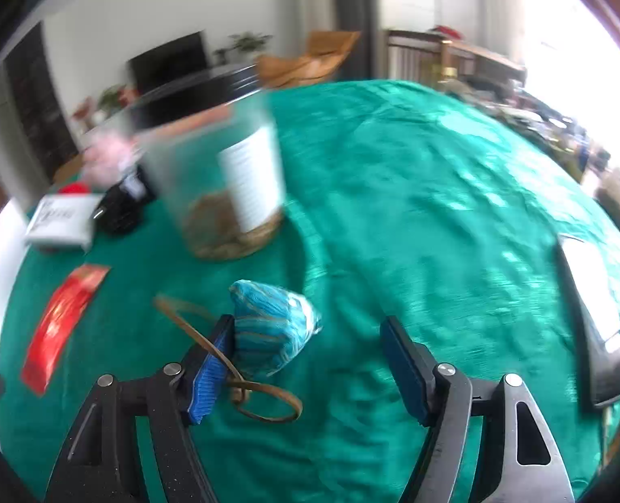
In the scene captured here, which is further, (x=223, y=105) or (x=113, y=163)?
(x=113, y=163)

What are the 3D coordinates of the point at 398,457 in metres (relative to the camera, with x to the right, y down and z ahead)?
(0.039, 0.090, 0.077)

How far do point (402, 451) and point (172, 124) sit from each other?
17.6 cm

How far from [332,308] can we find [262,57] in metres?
2.231

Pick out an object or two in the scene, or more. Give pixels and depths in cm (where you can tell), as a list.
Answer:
- tan rubber band (267,403)
- dark phone (595,322)
- black lid (190,97): 8.2 cm

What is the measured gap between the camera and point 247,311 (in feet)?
0.332

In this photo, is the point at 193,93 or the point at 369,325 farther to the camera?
the point at 369,325

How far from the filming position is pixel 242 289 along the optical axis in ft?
0.344

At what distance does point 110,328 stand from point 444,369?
19.8 centimetres

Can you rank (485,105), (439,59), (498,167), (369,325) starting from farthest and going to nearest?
(439,59) → (485,105) → (498,167) → (369,325)

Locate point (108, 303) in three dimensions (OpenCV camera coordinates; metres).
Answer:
(-0.156, 0.040, 0.144)

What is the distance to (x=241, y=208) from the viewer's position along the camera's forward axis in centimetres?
13.3

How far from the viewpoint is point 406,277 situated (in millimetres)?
139

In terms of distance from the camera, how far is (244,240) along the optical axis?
149mm

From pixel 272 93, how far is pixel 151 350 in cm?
52.1

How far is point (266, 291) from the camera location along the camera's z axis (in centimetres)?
10.5

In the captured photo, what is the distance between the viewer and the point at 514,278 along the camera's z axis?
12.6cm

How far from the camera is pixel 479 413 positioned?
0.056m
